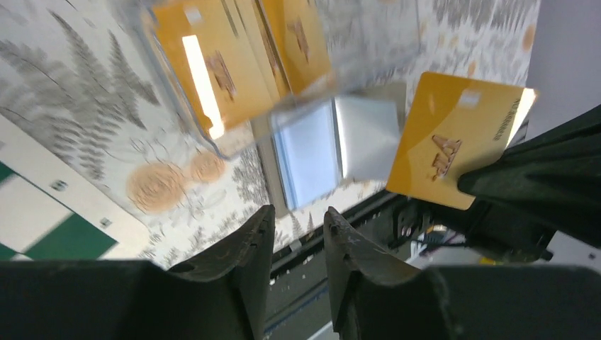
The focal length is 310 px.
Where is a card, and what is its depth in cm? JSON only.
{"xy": [468, 112], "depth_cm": 16.2}
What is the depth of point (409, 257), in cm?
48.2
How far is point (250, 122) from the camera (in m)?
0.26
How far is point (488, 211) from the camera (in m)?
0.39
